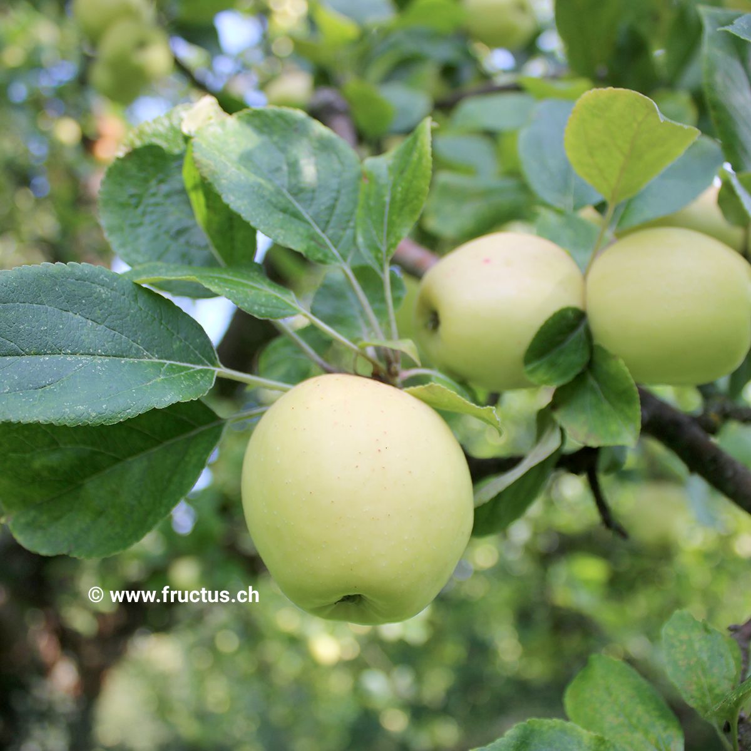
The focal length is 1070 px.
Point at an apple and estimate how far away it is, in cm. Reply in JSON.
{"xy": [357, 498], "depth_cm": 29.0}
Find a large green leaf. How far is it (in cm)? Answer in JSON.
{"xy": [228, 286], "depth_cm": 31.7}
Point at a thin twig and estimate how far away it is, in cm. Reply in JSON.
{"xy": [604, 504], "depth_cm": 40.0}
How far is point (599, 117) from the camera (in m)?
0.33
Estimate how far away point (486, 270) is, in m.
0.36
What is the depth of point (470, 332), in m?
0.35
